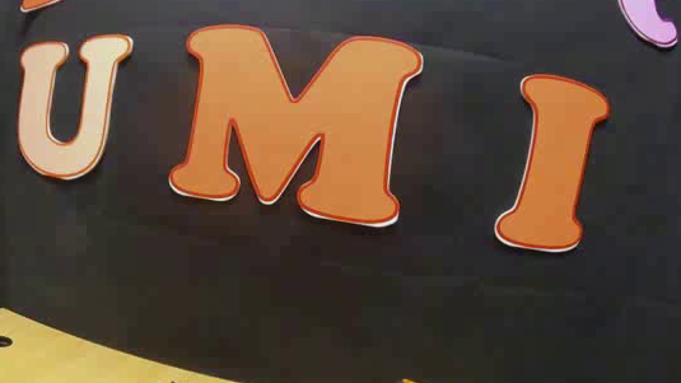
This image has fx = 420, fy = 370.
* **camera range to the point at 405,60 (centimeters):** 57.0
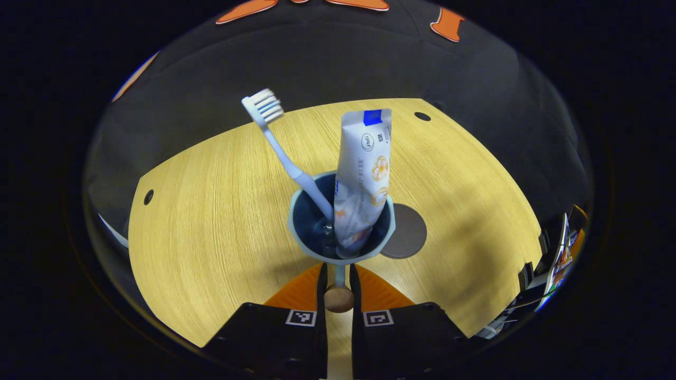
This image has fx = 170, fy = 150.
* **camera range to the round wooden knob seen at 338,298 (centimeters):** 9.5
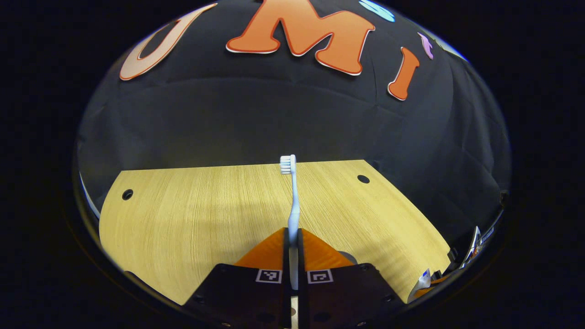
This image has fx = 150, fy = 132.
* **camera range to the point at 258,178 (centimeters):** 42.6
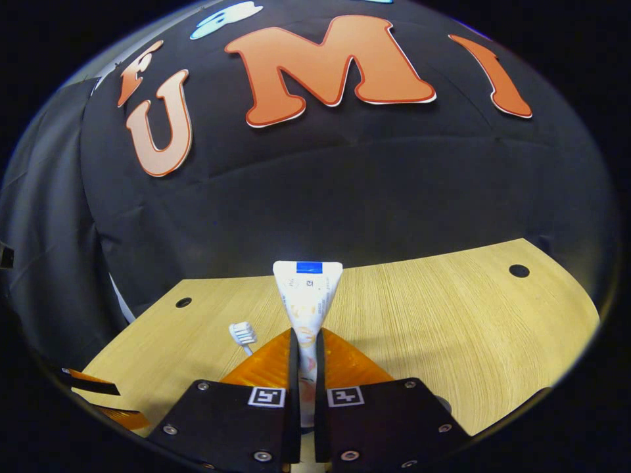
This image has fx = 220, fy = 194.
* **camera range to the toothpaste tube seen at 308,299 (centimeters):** 13.2
